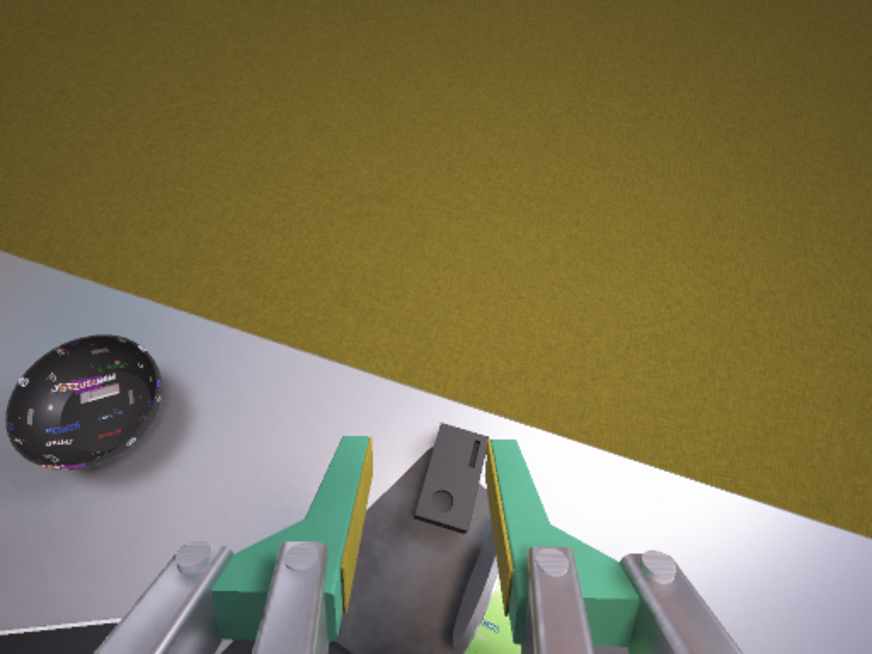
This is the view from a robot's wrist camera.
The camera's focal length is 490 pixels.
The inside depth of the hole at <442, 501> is 0.007 m.
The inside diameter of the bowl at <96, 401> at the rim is 0.097 m.
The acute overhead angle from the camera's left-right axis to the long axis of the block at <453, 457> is 74°.
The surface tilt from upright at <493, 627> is 60°.
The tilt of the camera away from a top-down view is 28°.
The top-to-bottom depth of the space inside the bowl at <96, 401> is 0.030 m.
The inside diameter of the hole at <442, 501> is 0.015 m.
